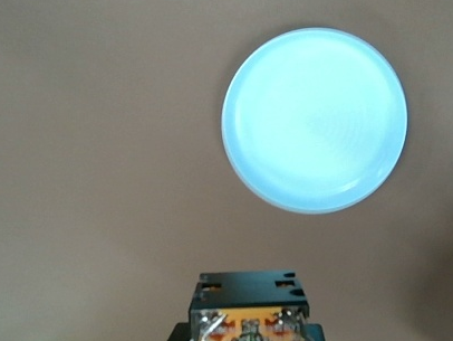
The segment joining the blue plate at (314, 122) and the orange switch at (249, 337) has a length of 35.0 cm.
Out of the blue plate at (314, 122) and the orange switch at (249, 337), the one further from the camera is the blue plate.
The width across the blue plate at (314, 122) works out to 18.6 cm.
